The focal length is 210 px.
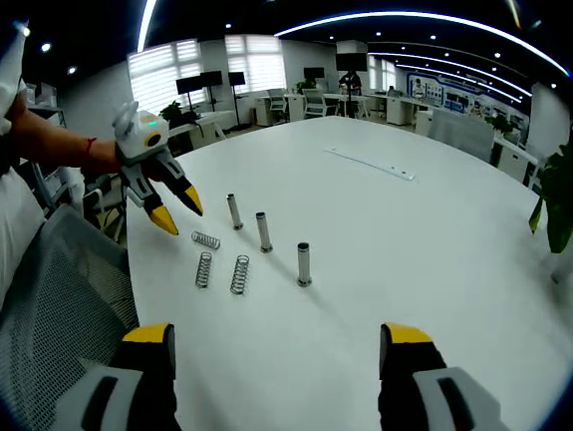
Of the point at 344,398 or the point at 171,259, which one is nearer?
the point at 344,398

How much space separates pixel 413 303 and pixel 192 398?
0.834 feet

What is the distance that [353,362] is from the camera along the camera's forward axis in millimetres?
153

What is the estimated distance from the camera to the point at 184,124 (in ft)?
6.37

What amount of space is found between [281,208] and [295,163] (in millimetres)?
219

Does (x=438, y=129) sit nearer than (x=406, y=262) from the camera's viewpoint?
No

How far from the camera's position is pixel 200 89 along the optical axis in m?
3.66

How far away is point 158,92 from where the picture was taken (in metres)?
3.28

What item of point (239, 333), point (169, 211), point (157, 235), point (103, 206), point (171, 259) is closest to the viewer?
point (239, 333)

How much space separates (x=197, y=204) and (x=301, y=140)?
0.55 meters

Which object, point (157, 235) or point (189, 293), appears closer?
point (189, 293)

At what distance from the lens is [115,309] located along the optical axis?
20.6cm

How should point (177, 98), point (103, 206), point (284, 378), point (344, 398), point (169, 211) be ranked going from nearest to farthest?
point (344, 398) < point (284, 378) < point (169, 211) < point (103, 206) < point (177, 98)

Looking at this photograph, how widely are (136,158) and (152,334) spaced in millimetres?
263

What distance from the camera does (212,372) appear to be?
0.15 metres

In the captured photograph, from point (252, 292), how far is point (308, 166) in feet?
1.25

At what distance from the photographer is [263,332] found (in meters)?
0.19

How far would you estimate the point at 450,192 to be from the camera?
39.1cm

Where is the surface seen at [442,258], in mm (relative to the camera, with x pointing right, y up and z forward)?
(230, -59, 240)

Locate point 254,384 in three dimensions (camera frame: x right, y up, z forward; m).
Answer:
(-0.027, -0.152, 0.143)

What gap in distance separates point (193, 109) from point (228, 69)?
129.4 centimetres

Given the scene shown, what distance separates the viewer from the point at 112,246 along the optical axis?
0.939 ft

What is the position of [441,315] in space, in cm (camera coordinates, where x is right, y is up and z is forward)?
(18.2, -11.1, 17.2)
